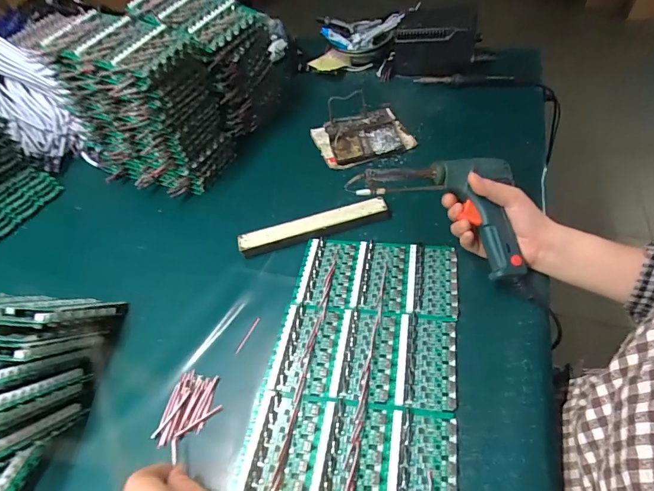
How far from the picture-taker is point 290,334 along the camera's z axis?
1.395 ft

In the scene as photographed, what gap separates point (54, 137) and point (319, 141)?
17.85 inches

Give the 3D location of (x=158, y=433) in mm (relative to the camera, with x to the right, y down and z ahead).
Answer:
(-158, 178, 379)

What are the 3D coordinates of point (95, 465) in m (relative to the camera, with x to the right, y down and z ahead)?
(-0.214, 0.206, 0.378)

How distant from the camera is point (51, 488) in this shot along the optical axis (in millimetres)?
369

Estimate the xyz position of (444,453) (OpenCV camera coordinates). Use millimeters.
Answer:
(102, 181, 330)

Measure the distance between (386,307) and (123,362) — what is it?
294 millimetres

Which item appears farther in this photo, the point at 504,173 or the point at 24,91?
the point at 24,91

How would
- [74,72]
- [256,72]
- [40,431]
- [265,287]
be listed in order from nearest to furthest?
[40,431]
[265,287]
[74,72]
[256,72]

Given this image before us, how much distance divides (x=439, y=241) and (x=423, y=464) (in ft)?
0.843

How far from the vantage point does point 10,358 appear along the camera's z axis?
360mm

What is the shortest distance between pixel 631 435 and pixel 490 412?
0.125m

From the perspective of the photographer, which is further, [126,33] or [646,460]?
[126,33]

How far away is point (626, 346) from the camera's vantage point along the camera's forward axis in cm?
27.9

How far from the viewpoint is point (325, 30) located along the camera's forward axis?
0.751m

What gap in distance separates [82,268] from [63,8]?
108.5cm

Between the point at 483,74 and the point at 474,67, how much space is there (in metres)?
0.020

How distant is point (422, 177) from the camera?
43.2 cm

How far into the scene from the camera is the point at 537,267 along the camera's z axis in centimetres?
42.6

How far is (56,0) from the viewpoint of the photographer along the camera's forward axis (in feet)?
3.987

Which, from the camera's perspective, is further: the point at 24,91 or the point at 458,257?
the point at 24,91

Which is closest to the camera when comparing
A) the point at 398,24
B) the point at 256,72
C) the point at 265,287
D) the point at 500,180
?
the point at 500,180

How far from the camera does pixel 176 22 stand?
1.915 feet
